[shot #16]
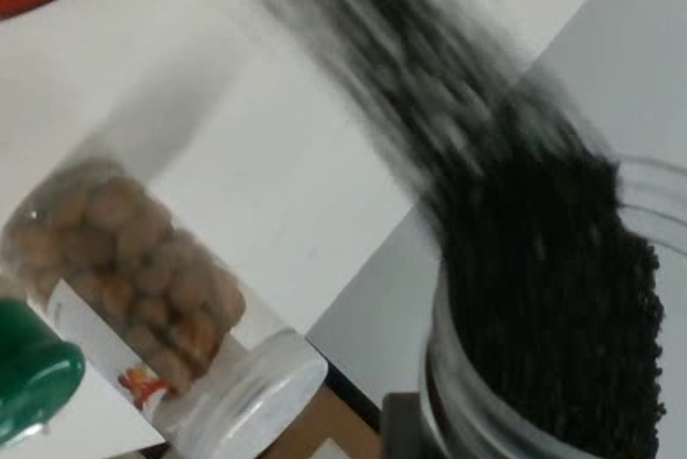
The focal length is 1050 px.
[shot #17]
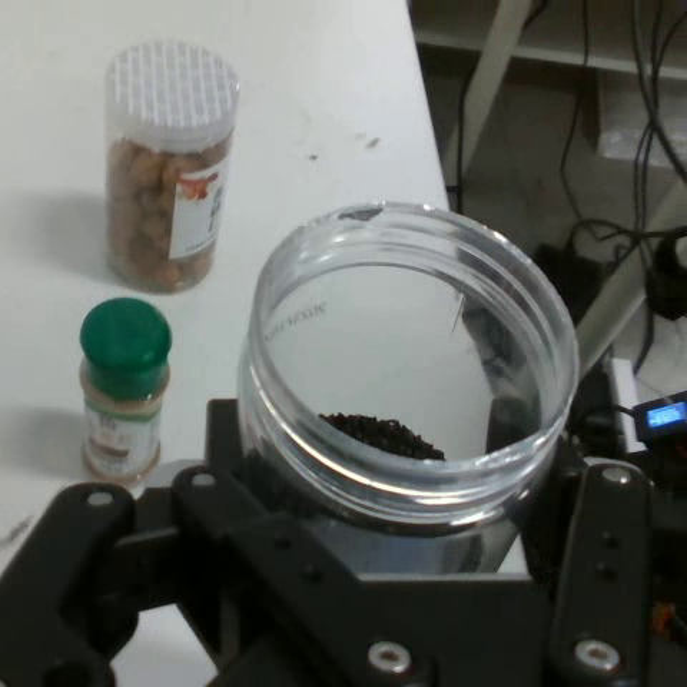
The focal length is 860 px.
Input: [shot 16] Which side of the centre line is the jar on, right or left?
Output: left
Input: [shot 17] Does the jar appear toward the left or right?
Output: left
